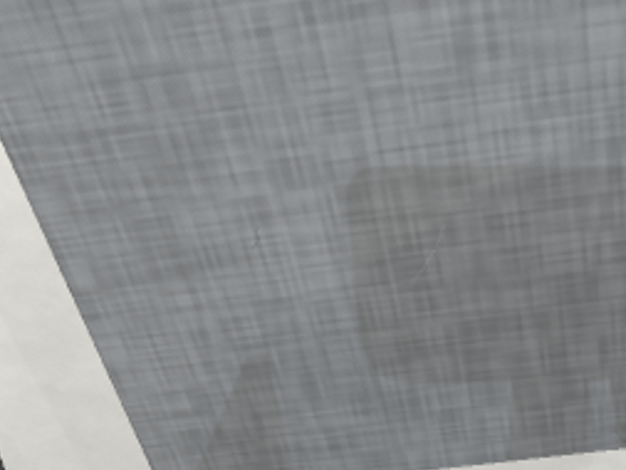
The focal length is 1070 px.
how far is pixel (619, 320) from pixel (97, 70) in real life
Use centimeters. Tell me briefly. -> Pixel (97, 70) and pixel (619, 320) are 13.3 centimeters apart.
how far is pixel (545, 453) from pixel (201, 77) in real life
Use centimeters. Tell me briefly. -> Pixel (201, 77) and pixel (545, 453) are 14.1 centimeters apart.
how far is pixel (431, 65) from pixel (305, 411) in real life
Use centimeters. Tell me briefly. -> Pixel (305, 411) and pixel (431, 65) are 10.7 centimeters apart.
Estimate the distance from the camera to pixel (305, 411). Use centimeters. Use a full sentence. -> The distance from the camera to pixel (305, 411) comes out to 28.0 centimeters.
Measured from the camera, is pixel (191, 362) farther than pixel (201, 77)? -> Yes
